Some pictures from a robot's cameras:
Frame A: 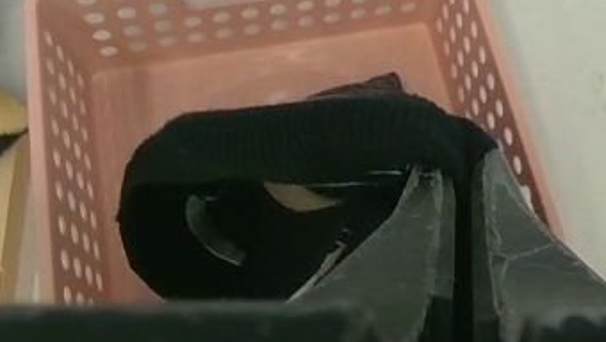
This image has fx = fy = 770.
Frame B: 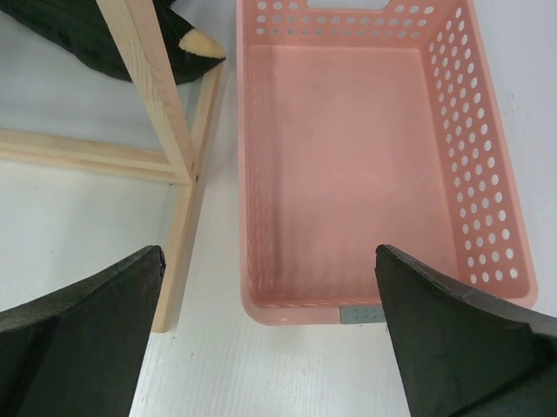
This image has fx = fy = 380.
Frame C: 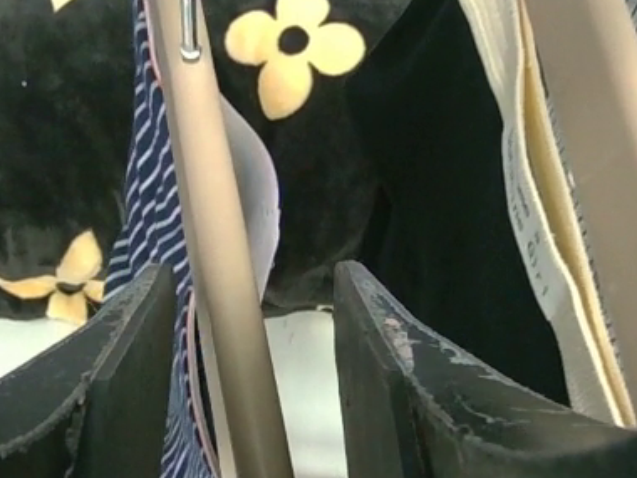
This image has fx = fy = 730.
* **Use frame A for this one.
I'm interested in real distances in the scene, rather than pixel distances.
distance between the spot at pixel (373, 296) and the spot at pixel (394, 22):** 381mm
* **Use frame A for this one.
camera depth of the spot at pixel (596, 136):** 434mm
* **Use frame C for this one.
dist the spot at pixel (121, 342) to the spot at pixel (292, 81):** 431mm
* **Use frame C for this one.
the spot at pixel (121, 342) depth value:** 100mm
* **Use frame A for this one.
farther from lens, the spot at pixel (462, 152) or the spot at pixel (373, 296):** the spot at pixel (462, 152)
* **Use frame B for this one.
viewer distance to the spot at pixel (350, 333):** 327mm
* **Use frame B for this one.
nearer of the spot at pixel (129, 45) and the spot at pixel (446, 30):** the spot at pixel (129, 45)
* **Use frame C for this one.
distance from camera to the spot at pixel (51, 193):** 488mm
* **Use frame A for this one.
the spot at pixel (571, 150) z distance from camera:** 431mm
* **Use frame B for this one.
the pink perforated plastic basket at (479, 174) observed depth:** 322mm
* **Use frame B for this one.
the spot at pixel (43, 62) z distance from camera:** 371mm
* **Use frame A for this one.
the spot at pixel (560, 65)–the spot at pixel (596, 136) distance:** 50mm
